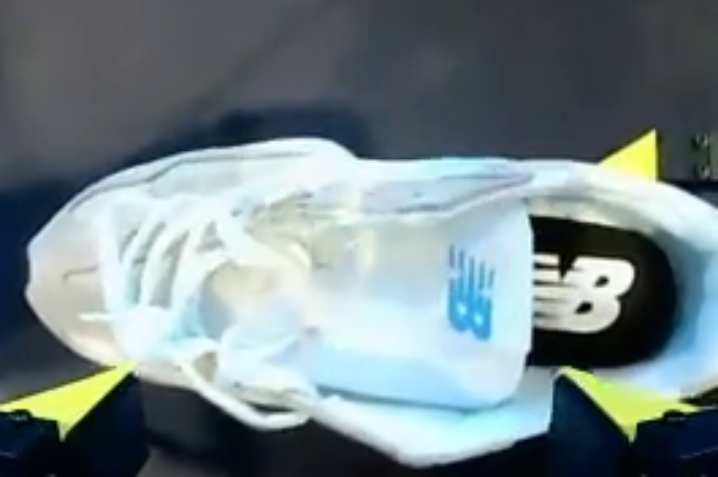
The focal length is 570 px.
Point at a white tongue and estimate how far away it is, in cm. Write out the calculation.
Position in the image: (413, 313)
Opposite edges: (380, 217), (406, 402)
Span in the image = √((406 - 380)² + (402 - 217)²) = 187 px
True span ≈ 5.6 cm
Depth = focal length · true span / span in the image = 570 · 5.6 / 187 = 17.1 cm
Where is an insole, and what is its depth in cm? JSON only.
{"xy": [605, 277], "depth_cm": 20.6}
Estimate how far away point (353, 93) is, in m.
0.27
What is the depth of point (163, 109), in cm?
27.7
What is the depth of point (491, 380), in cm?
15.2
